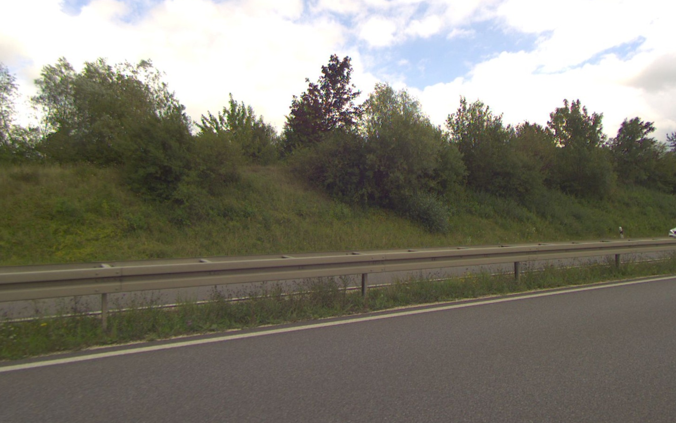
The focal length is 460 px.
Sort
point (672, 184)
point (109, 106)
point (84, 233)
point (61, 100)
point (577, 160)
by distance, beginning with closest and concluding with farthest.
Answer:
point (84, 233)
point (109, 106)
point (61, 100)
point (577, 160)
point (672, 184)

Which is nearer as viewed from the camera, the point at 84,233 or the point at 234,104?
the point at 84,233

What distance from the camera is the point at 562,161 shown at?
41452mm

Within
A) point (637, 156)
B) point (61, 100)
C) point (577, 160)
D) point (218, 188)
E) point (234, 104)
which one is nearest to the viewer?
point (218, 188)

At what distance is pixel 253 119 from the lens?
36.6 metres

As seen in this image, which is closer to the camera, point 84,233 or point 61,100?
point 84,233

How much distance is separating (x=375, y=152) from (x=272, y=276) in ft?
69.8

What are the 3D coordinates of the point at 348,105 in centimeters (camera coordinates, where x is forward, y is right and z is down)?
(2903, 60, -644)

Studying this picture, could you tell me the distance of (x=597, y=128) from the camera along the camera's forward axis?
41.3 m

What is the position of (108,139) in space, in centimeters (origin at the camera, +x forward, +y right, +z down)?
(2539, -1294, -391)

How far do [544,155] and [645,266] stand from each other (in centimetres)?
3055

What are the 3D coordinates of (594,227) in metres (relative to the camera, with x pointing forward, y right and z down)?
(35.60, 19.39, 1.11)

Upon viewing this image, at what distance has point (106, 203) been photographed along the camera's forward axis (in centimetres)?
1967

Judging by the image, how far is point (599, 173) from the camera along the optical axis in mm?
40900

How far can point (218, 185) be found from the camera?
2378 cm

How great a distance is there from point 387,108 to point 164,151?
1236 centimetres

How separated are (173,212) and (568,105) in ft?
121

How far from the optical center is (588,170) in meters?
41.0

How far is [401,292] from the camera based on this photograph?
7.88 m

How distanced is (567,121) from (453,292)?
3904 cm

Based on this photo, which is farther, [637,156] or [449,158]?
[637,156]

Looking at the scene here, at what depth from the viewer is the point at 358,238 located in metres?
23.2

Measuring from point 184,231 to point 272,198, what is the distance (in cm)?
587
